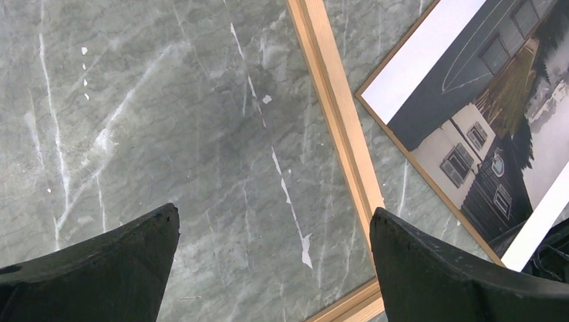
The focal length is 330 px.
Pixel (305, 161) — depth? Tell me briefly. From where the picture was taken, pixel (305, 161) is about 28.2 cm away.
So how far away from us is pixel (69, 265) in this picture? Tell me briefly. From where the picture was taken, pixel (69, 265) is about 7.9 cm away.
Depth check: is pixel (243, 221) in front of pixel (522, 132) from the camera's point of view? Yep
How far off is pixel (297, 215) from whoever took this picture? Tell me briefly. In camera coordinates, pixel (297, 215) has a depth of 28.4 cm.
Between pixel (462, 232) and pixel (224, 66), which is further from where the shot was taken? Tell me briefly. Of pixel (224, 66) and pixel (462, 232), the more remote from the camera is pixel (462, 232).
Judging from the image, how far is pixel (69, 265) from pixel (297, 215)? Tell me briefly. The distance separating pixel (69, 265) and pixel (297, 215) is roughly 21.6 cm.
